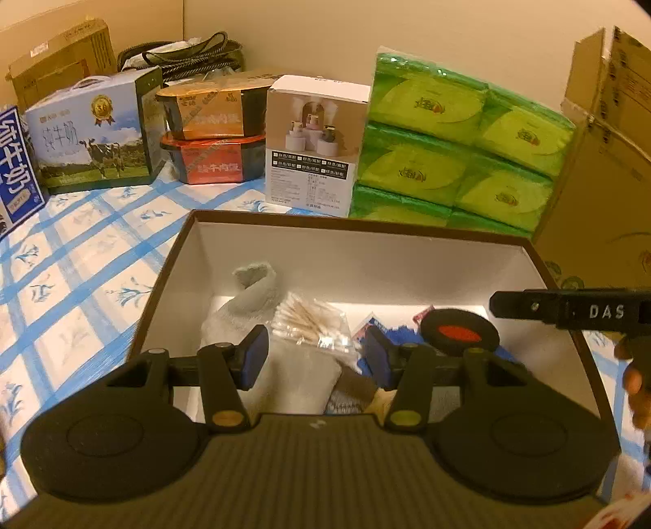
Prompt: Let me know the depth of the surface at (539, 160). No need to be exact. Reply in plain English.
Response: 29 cm or so.

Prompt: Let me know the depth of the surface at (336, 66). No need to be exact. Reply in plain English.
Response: 89 cm or so.

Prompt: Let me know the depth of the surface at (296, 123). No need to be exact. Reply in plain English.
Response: 37 cm or so.

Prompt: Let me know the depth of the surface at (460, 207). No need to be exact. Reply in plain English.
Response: 36 cm or so.

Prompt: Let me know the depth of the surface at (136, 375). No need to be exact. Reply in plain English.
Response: 8 cm or so.

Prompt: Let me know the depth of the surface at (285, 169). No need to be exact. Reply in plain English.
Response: 42 cm or so.

